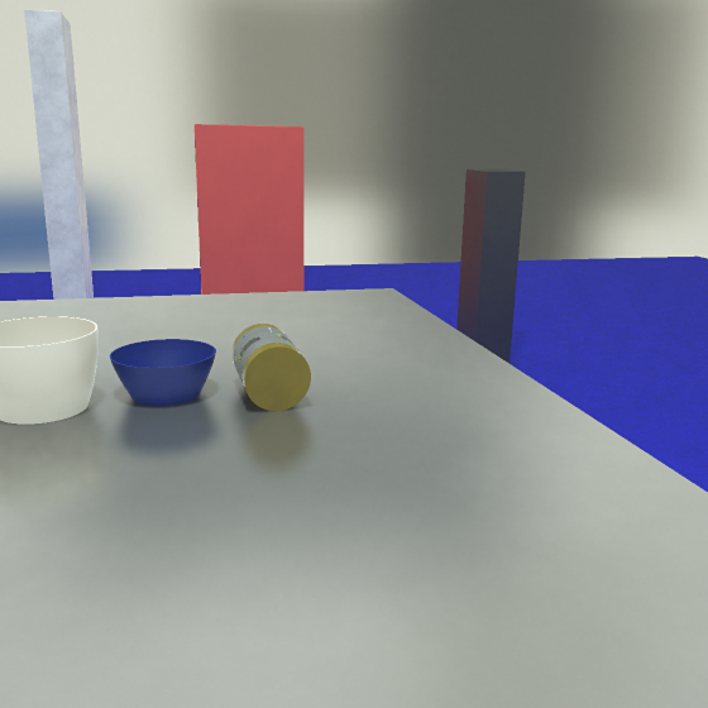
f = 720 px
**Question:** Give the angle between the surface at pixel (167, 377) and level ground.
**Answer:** 71°

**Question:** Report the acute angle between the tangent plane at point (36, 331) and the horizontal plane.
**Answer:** 86°

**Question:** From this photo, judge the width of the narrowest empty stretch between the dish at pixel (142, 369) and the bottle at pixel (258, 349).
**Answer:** 2 cm

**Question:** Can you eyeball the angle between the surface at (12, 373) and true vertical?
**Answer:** 7°

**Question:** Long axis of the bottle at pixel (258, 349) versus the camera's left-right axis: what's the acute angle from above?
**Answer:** 73°

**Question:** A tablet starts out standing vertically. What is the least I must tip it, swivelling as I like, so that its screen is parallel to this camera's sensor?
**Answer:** 16°

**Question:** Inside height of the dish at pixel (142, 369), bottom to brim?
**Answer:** 4 cm

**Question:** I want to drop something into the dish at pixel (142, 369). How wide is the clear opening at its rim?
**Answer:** 10 cm

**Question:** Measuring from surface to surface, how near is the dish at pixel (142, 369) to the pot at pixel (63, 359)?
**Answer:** 1 cm

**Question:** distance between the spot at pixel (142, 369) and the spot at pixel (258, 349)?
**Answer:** 11 cm

